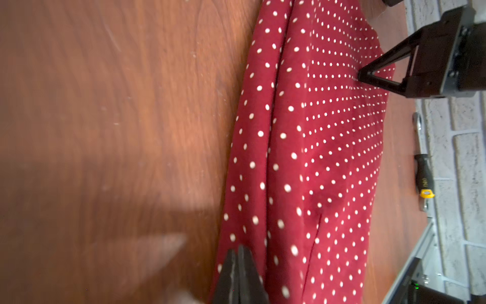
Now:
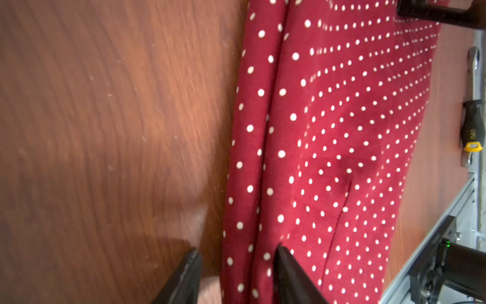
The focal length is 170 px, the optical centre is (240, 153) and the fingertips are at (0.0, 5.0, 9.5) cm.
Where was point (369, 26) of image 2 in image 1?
[334, 90]
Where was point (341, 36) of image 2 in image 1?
[313, 96]
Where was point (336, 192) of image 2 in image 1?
[308, 223]
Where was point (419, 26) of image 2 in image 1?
[372, 94]
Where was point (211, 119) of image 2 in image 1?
[202, 152]
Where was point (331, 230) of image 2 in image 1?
[306, 261]
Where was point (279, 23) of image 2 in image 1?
[272, 82]
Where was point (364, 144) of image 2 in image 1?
[331, 182]
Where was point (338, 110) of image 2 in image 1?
[310, 152]
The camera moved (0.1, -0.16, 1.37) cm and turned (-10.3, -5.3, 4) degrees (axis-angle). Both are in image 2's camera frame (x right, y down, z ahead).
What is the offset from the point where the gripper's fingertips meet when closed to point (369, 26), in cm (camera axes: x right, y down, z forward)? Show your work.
Match in image 1: (334, 90)
Lens distortion: small, but non-square pixels can throw off triangulation
Depth by eye: about 13.1 cm
Right of the camera: about 10.0 cm
Down from the camera: about -9.3 cm
Offset = (right, down, depth) - fingertips = (10.0, -9.3, 13.1) - (0.0, 5.0, 9.5) = (10.0, -14.3, 3.6) cm
Between the fingers? no
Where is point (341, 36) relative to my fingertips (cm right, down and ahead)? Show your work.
Match in image 1: (313, 96)
Lens distortion: small, but non-square pixels can throw off triangulation
Depth by eye: about 11.8 cm
Right of the camera: about 7.1 cm
Down from the camera: about -7.6 cm
Offset = (right, down, depth) - fingertips = (7.1, -7.6, 11.8) - (0.0, 5.0, 9.5) = (7.1, -12.6, 2.3) cm
Between the fingers? no
